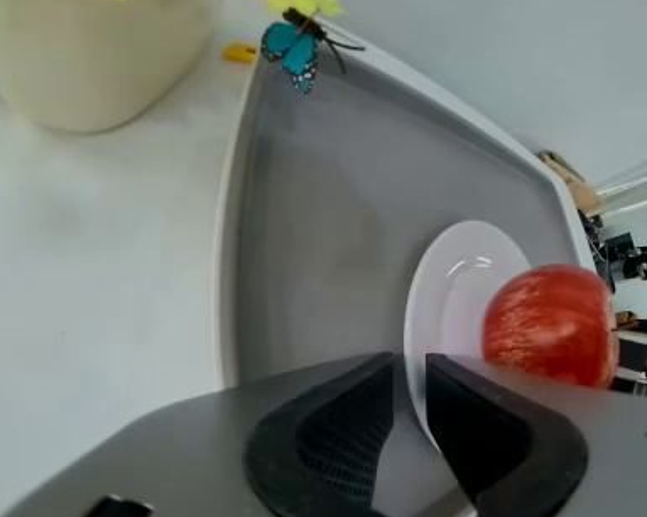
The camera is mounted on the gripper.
1. Say the depth of the blue butterfly ornament at [298, 48]. In centimetres, please.
8.2 cm, roughly.
2. Okay, the apple at [549, 325] versus the plate at [451, 284]: which one's closer to the camera?
The apple, it seems.
3. Estimate the extra distance from the camera to the spot at [534, 210] compared with the spot at [355, 331]. In centimetres, please.
Just about 11.0 cm.
4. Between the spot at [237, 282] and the spot at [413, 178], which is further from where the shot was taken?
The more distant is the spot at [413, 178].
5. How far from the camera would you say the spot at [239, 34] is? In centimetres, please.
It's roughly 14.1 cm from the lens.
6. Report the point-to-point distance between the apple at [549, 325] and the blue butterfly ornament at [298, 48]. In centimetres, please.
Roughly 16.2 cm in a straight line.
